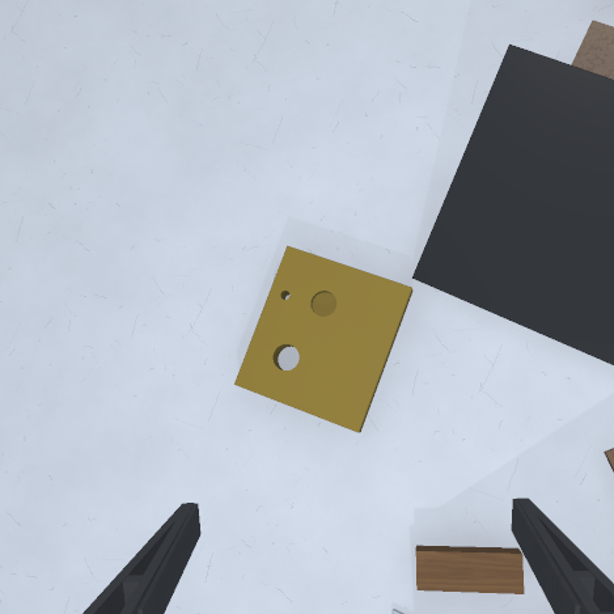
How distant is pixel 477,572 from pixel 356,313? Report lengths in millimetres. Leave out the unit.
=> 177
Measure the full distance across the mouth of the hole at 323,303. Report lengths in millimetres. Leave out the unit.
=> 17
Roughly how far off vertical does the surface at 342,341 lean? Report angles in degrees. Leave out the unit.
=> 90
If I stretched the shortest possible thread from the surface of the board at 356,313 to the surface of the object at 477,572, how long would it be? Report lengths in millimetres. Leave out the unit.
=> 80
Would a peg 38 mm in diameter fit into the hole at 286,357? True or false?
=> False
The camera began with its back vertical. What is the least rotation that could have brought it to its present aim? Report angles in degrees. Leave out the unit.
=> 75
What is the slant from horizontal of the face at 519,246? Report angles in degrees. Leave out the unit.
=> 25
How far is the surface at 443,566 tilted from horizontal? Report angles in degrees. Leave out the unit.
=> 0
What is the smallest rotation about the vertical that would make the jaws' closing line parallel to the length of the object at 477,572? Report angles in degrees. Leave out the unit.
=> 1
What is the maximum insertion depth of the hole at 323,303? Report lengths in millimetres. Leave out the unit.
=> 5
